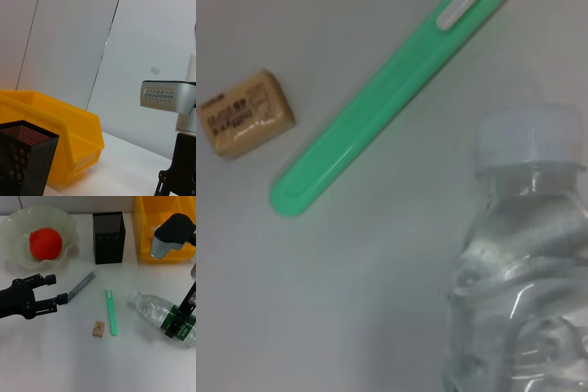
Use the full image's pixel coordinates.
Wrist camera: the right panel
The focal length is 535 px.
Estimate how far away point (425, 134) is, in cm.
20.3
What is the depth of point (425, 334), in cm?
19.9
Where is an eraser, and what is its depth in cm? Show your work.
Position in the image: (246, 114)
Edge pixels: (207, 136), (283, 95)
Size in pixels = sqrt((283 - 207)^2 + (136 - 95)^2) = 86 px
Real size ≈ 3.3 cm
Distance = focal length * real size / size in pixels = 535 * 3.3 / 86 = 20.5 cm
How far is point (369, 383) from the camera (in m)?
0.20
